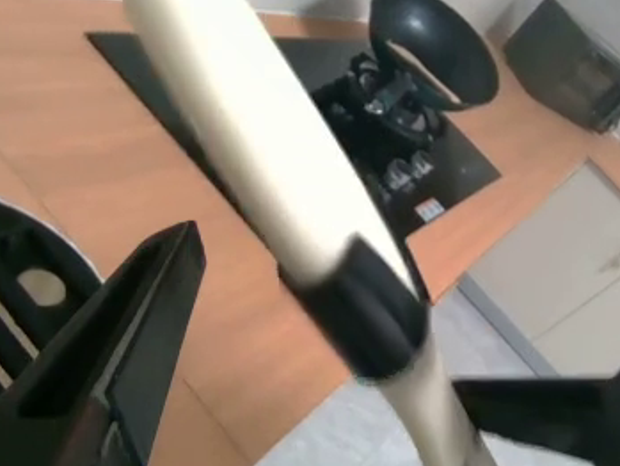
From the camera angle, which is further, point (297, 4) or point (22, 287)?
point (297, 4)

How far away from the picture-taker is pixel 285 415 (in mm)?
525

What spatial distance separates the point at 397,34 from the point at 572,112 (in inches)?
37.73

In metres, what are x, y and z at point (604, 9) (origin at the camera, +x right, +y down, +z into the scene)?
(0.932, -0.707, 1.775)

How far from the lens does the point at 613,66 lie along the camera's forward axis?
5.395ft

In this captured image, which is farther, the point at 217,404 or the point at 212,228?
the point at 212,228

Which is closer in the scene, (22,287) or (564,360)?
(22,287)

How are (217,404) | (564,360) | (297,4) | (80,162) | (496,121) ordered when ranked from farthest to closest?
(564,360) → (496,121) → (297,4) → (80,162) → (217,404)

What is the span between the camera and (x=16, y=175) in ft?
1.808

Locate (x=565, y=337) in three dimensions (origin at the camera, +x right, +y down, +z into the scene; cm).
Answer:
(90.0, 36.6, 194.4)

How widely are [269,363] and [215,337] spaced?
0.188 ft

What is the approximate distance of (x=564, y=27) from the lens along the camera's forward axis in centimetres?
162.5

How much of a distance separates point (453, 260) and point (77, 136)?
0.515 m

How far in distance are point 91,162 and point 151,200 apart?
0.067 m

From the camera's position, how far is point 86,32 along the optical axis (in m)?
0.725

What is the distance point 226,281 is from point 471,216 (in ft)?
1.714

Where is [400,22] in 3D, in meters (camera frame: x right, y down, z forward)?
(0.168, -0.386, 1.077)

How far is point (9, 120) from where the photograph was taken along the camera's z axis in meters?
0.591

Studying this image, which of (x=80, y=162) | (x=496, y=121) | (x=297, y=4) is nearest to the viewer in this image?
(x=80, y=162)

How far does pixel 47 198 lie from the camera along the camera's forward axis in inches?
21.73

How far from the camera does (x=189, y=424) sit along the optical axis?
0.466m

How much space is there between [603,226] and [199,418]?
165.4 cm

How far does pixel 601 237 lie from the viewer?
1.776 metres
